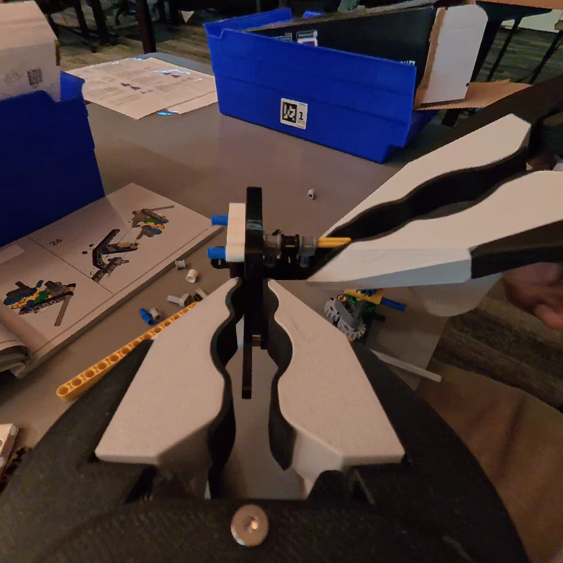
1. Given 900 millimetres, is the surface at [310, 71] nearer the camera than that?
Yes.
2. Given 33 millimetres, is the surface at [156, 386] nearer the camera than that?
No.
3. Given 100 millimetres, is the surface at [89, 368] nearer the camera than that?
No.
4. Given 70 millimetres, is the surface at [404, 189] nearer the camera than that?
No.
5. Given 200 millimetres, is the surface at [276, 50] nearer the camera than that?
No.
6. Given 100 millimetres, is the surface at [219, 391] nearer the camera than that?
Yes.
